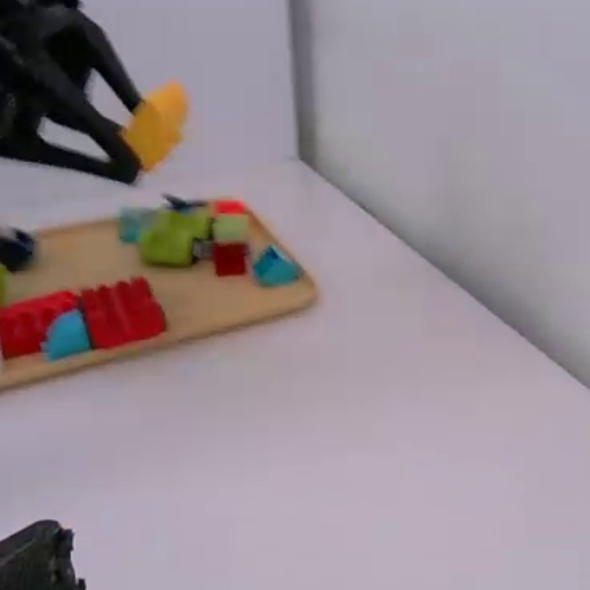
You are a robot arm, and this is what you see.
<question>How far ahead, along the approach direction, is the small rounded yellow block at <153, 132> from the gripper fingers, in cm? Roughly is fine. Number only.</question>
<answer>29</answer>
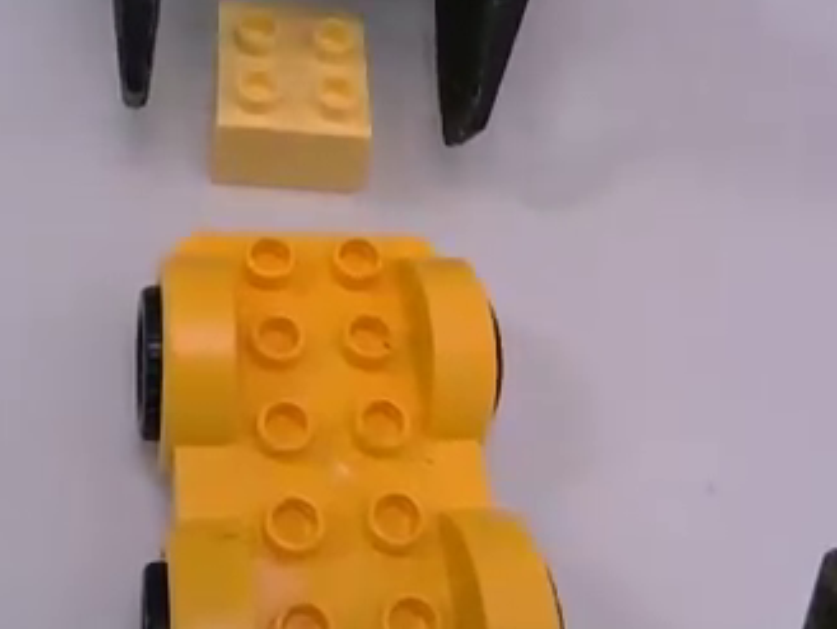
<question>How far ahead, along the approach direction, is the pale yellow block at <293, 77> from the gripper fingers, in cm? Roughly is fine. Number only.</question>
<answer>13</answer>
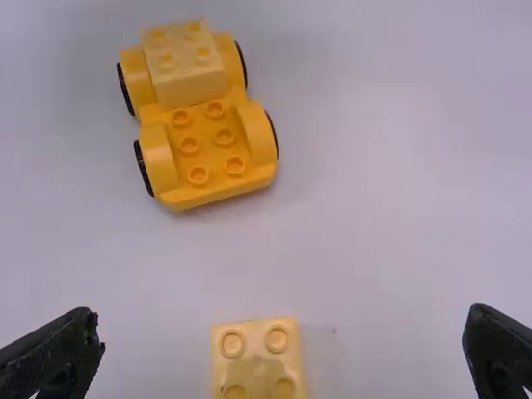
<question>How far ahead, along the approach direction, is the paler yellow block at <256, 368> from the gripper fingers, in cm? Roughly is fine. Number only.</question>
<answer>2</answer>
